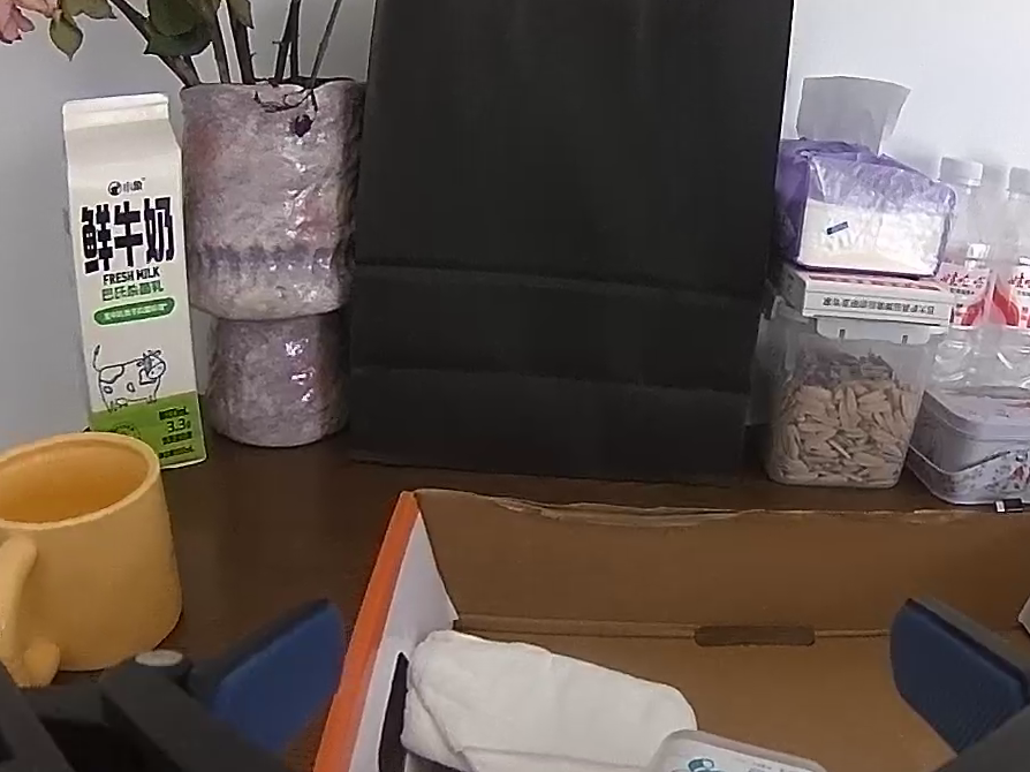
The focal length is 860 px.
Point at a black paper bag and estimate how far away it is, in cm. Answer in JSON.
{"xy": [568, 202], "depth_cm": 50.7}
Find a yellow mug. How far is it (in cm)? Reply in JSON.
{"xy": [73, 547], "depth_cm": 29.4}
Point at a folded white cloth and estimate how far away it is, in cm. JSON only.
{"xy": [545, 720], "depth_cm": 29.5}
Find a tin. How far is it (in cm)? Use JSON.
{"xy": [994, 444], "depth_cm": 54.7}
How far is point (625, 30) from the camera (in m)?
0.48
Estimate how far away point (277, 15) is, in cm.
51.7
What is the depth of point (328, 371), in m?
0.56
